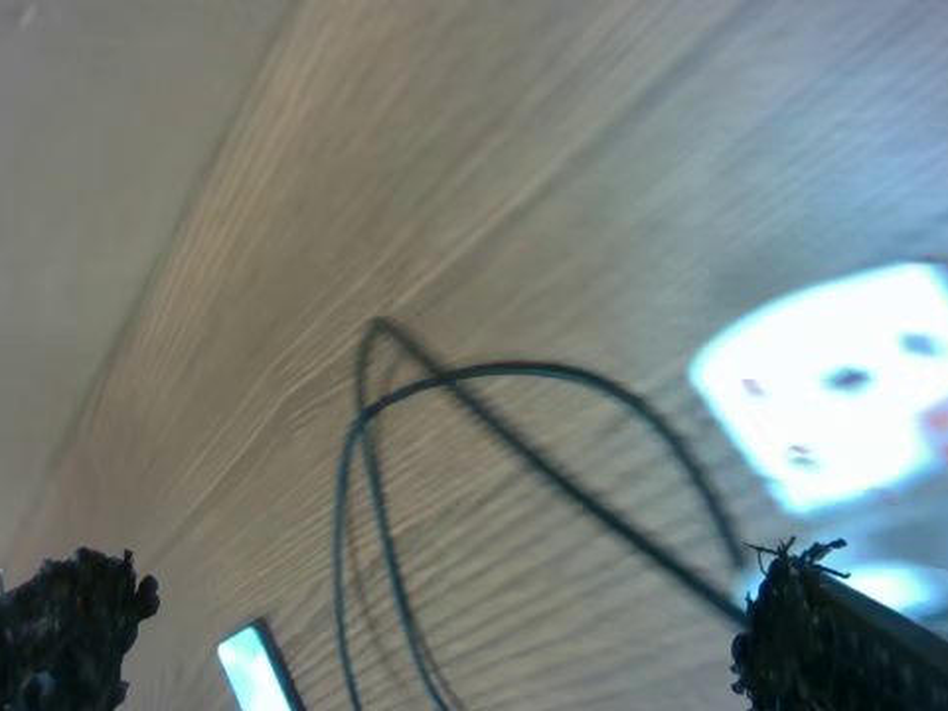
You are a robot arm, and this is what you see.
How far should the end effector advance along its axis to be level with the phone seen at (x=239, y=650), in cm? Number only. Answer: 25.5
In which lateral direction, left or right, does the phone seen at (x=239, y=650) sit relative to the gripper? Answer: left
